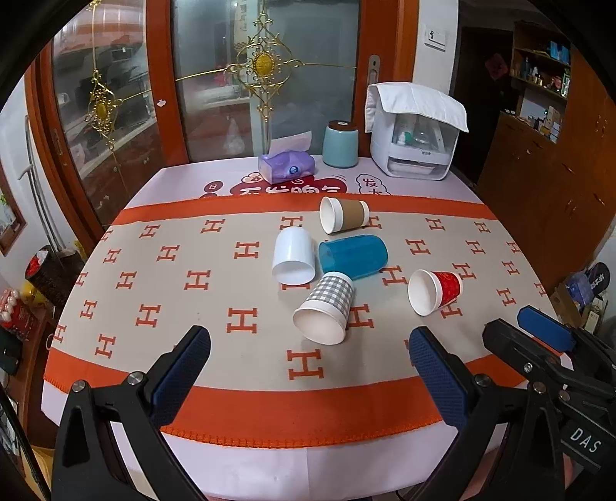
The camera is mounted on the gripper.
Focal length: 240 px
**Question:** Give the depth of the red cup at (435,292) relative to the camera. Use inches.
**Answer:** 12.2

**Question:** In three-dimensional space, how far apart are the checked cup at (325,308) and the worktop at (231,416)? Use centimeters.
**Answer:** 18.3

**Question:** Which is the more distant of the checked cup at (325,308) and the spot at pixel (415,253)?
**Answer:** spot at pixel (415,253)

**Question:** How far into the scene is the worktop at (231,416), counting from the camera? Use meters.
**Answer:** 0.238

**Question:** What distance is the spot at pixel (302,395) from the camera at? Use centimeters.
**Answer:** 26.3

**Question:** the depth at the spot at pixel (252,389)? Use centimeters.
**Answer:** 26.7

